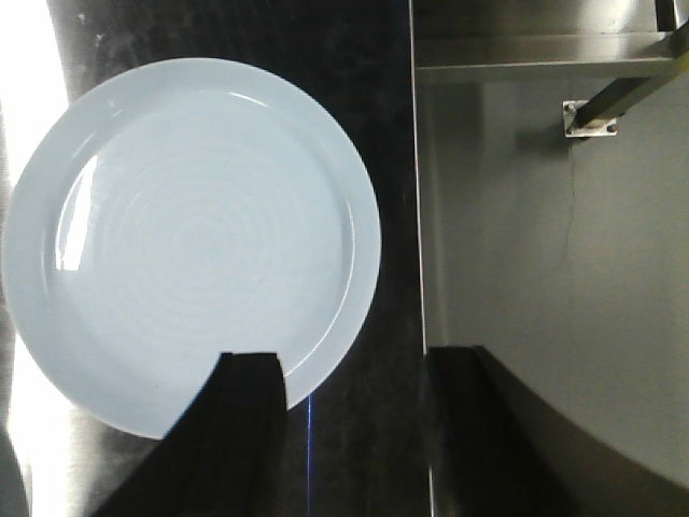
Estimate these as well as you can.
Point (614,164) closer than point (54,261)? Yes or no? Answer: no
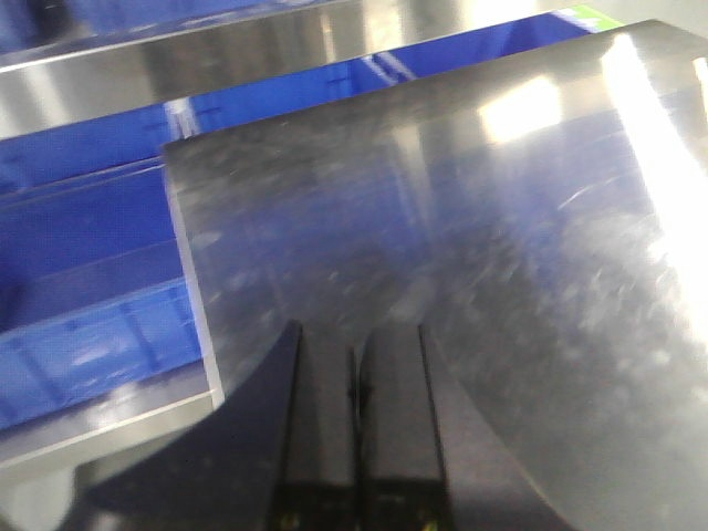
Point (30,431) closer than point (449,382)? Yes or no? Answer: no
